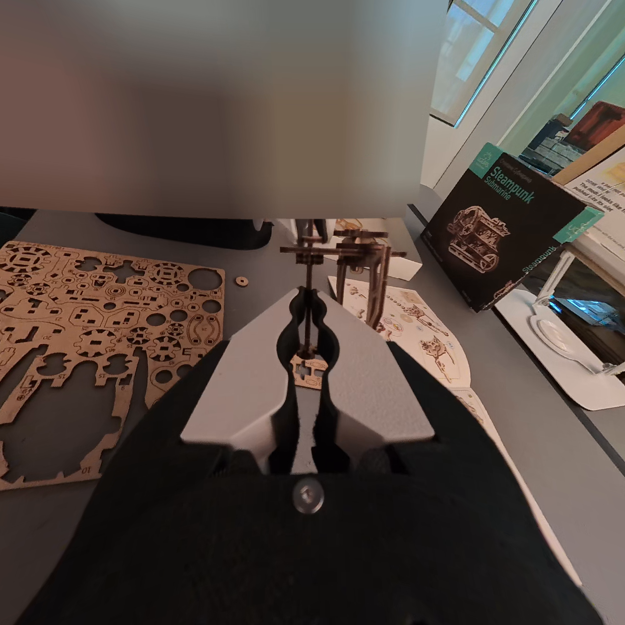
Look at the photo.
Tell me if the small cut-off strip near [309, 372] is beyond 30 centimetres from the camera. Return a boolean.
False
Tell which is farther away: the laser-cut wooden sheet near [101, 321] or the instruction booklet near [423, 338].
It's the instruction booklet.
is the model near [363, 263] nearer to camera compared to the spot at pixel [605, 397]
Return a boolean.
True
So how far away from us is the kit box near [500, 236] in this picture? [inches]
14.4 inches or so.
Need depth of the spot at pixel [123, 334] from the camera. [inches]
7.6 inches, roughly.
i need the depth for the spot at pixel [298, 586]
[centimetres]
The camera is 4.0 centimetres from the spot at pixel [298, 586].
